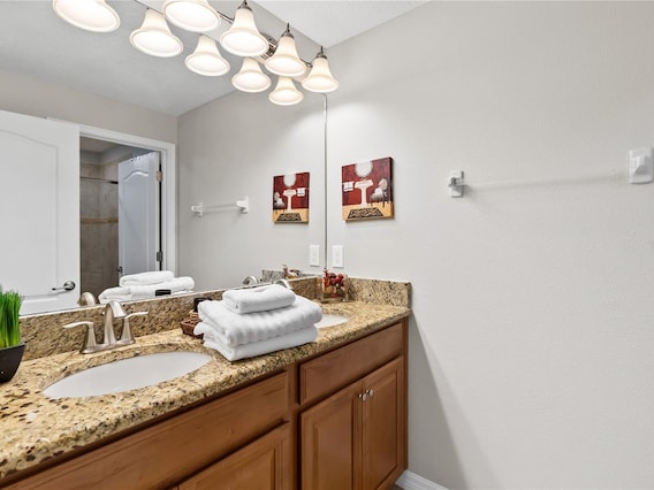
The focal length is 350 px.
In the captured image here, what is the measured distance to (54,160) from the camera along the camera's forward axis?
106cm

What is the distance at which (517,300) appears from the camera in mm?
1453

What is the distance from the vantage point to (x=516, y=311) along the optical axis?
1455mm

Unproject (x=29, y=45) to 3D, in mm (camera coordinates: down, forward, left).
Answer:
(-587, 1015, 874)

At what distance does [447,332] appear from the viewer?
1.64m

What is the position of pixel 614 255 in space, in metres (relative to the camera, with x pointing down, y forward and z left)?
(0.04, 1.26, -1.02)

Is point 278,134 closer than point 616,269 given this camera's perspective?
No

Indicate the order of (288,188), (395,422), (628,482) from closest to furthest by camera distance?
(628,482), (395,422), (288,188)

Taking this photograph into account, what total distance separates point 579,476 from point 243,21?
7.24ft

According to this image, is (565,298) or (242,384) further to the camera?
(565,298)

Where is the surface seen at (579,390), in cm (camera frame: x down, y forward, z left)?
(55, 133, -95)

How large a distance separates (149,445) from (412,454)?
1.43 m

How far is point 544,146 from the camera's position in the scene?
1.39 m

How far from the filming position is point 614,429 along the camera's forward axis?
126 centimetres

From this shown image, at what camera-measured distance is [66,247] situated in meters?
1.08

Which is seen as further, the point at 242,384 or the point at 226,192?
the point at 226,192

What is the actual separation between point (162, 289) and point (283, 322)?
59 centimetres

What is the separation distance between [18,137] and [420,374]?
5.90 ft

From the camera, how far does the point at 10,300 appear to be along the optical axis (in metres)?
0.82

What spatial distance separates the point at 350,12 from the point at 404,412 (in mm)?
2012

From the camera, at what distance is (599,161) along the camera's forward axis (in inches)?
50.5

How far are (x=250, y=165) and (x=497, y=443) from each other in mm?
1686

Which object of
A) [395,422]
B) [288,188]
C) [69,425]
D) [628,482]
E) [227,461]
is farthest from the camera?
[288,188]
